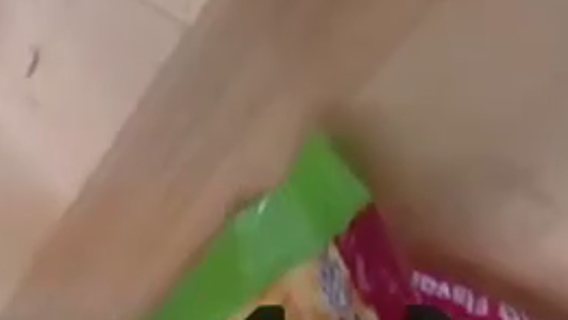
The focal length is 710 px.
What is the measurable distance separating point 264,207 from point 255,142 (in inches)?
0.48

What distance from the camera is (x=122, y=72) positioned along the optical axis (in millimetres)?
111

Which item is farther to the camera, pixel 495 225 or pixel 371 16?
pixel 495 225

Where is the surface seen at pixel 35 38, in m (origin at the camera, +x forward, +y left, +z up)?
(0.109, 0.038, 0.018)

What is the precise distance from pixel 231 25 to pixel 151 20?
12mm

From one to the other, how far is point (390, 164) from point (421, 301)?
0.92 inches

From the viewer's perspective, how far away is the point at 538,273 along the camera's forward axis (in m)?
0.127

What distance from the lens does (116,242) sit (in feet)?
0.445

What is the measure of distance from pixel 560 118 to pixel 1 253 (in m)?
0.109

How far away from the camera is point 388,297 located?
0.113 metres

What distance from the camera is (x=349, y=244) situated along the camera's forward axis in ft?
0.370

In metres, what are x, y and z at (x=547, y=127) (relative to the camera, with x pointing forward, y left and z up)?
(0.108, -0.040, 0.005)

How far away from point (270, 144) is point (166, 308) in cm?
4.7

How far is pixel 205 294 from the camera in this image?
0.133 meters

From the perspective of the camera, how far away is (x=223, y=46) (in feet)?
0.349

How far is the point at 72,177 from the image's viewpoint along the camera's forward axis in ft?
0.416

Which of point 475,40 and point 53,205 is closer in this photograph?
point 475,40

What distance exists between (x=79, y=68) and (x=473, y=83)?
0.060 m

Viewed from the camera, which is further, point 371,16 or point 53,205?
point 53,205

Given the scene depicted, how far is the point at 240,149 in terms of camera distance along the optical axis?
0.385ft

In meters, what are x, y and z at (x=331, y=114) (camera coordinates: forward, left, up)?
(0.111, -0.007, 0.007)
